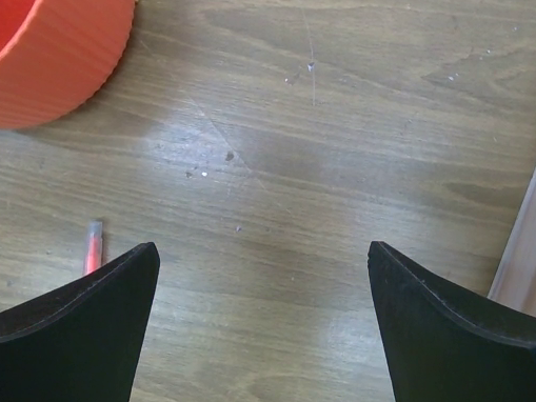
(1) Estimate the left/right move needed to align the gripper with the organiser at (54, 38). Use cm.
Solution: Left: 8.4cm
(2) Along the approach direction, how far is the organiser at (54, 38) past the fingertips? Use cm.
Solution: 7.6cm
